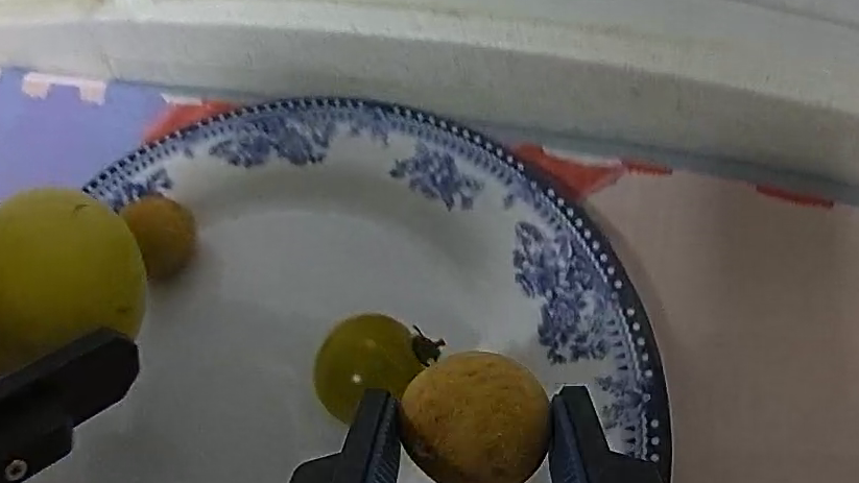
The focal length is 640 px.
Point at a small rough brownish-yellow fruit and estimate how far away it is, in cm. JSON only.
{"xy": [473, 416], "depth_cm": 10.0}
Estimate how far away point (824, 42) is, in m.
0.158
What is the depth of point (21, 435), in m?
0.091
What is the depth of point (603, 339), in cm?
16.0
